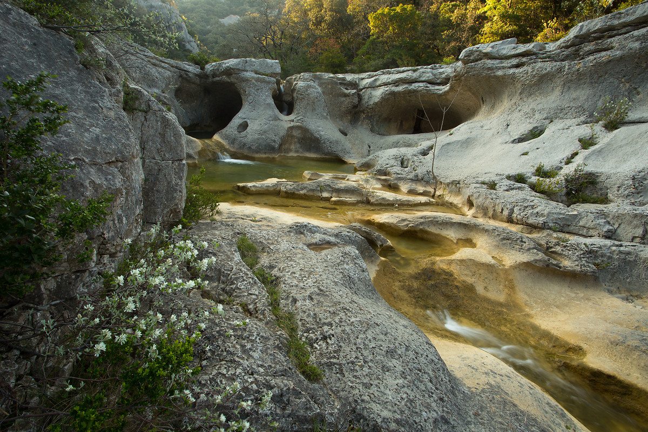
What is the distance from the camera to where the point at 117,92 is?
13.0 feet

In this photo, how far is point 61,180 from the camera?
2.48 meters

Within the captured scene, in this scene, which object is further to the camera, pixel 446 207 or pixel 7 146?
pixel 446 207

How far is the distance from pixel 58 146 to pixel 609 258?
8.73 meters

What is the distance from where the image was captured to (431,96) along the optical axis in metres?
18.3

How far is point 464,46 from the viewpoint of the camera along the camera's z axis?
70.7 feet

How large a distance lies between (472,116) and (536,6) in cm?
595

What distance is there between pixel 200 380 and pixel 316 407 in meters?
0.97

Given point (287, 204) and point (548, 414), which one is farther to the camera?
point (287, 204)

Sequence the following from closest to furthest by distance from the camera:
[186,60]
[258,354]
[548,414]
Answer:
[258,354], [548,414], [186,60]

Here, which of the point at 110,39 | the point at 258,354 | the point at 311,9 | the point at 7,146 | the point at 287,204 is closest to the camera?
the point at 7,146

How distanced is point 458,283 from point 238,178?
9.98 metres

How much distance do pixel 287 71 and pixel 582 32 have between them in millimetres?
20345

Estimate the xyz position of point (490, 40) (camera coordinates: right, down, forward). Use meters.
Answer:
(8.97, -9.46, 18.00)

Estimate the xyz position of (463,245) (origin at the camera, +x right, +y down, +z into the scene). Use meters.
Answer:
(3.29, 0.70, 7.89)

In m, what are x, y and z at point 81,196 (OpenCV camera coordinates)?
(-2.01, -0.16, 2.76)

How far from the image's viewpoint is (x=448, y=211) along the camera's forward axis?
10.4 m

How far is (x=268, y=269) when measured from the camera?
4.62 metres

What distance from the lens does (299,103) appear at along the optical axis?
20734mm

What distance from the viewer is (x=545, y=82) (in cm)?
1355

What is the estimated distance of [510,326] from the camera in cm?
573

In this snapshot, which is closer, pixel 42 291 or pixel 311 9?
pixel 42 291

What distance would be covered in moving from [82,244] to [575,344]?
6658 mm
